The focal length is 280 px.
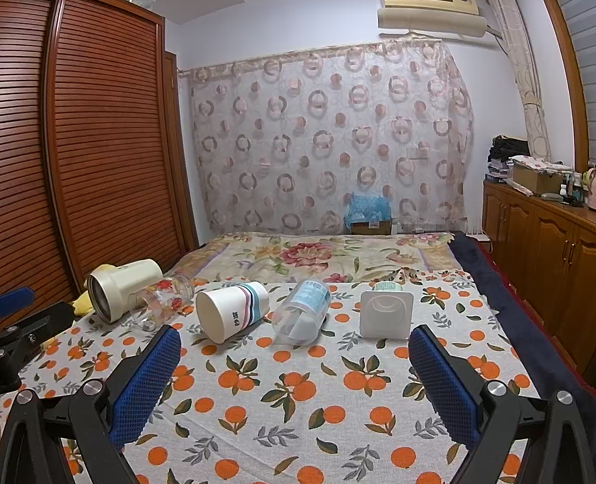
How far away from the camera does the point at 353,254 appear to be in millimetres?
1313

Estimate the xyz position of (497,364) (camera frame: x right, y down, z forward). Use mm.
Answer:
(226, 136, 235)

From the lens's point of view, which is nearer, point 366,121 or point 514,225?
point 514,225

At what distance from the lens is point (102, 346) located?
0.334 m

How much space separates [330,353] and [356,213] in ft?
6.228

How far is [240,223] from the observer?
2427 millimetres

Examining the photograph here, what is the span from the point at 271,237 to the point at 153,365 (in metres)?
1.547

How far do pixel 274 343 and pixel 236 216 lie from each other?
216.5 cm

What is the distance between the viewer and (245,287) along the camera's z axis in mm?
373

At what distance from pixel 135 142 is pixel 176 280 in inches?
40.33

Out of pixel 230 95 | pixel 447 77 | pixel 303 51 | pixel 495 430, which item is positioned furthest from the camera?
pixel 230 95

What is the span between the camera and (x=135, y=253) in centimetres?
111.8

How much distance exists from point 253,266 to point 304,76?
5.248ft

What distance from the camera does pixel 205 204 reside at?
2436 mm

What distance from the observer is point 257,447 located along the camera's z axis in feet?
0.635

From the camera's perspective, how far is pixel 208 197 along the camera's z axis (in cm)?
241.2

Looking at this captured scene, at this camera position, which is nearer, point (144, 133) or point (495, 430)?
point (495, 430)

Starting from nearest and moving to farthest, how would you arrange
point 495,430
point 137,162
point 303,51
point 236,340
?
point 495,430
point 236,340
point 137,162
point 303,51

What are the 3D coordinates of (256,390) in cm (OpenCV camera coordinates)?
(-4.3, 15.5, 26.2)

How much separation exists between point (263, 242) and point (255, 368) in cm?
127.0

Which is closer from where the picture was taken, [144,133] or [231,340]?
[231,340]

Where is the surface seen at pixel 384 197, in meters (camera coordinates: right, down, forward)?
(0.680, -0.355, 2.120)

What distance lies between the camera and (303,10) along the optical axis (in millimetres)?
1754
